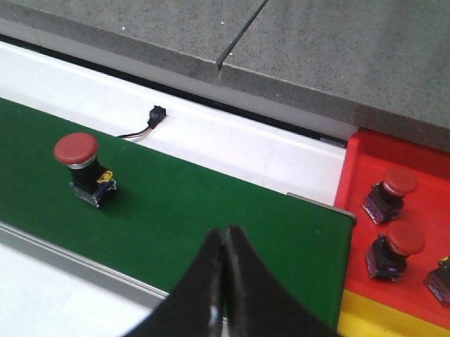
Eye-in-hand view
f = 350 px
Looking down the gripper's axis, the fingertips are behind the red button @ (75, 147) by twenty centimetres.
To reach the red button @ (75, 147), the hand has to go left.
